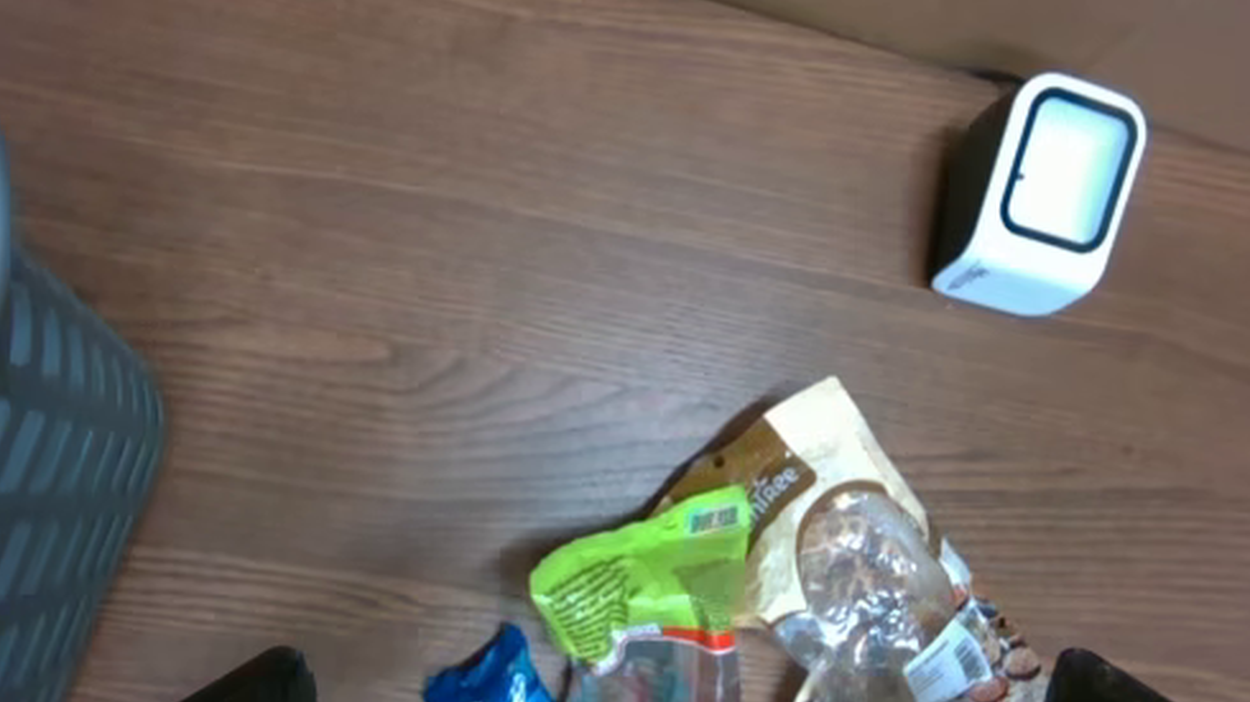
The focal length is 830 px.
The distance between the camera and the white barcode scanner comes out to 47.0 centimeters.
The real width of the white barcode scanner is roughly 10.5 centimeters.
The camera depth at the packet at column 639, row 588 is 40.3 centimeters.
